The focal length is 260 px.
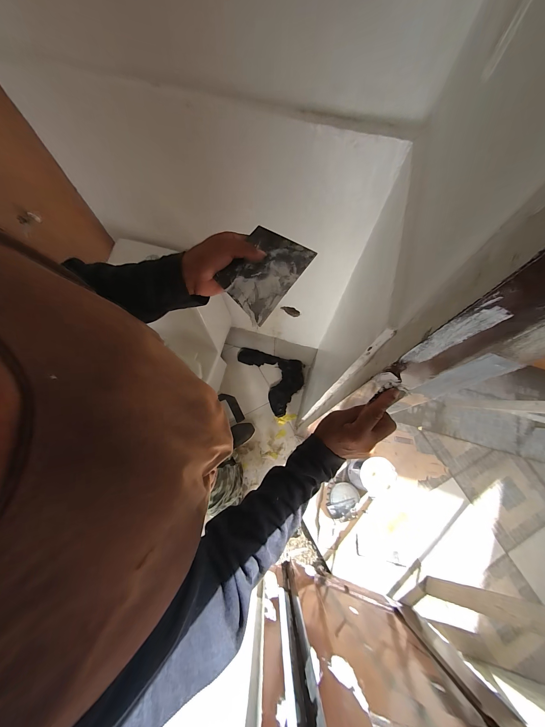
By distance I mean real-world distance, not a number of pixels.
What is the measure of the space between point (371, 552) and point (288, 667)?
33.72 inches

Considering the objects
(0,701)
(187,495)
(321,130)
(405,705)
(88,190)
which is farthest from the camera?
(88,190)

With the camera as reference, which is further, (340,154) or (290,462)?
(340,154)

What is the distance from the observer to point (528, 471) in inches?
58.64

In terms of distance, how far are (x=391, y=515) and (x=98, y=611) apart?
1578 millimetres

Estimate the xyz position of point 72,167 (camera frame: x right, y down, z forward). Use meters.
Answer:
(-0.574, -0.556, 0.768)

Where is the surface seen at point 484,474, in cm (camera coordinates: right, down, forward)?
(120.1, 63.7, 146.9)

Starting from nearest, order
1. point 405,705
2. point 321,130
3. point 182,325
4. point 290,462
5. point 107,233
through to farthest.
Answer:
point 290,462 < point 321,130 < point 405,705 < point 107,233 < point 182,325

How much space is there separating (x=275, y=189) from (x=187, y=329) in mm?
664

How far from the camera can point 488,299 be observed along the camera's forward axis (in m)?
0.180

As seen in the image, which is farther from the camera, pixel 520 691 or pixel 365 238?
pixel 520 691

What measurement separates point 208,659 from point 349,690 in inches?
21.88

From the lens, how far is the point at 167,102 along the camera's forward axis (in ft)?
1.736

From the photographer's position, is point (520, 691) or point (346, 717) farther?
point (520, 691)

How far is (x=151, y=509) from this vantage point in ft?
0.748

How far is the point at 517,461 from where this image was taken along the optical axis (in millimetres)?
1514

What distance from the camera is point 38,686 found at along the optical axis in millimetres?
130

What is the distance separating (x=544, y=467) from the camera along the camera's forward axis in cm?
152.2

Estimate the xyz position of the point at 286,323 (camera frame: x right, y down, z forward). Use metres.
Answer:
(0.060, -0.172, 1.184)

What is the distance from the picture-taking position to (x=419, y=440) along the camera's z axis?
151.4 cm

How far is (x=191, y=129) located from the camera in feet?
1.885

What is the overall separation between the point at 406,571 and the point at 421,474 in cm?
48.4

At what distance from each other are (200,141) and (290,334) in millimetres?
805
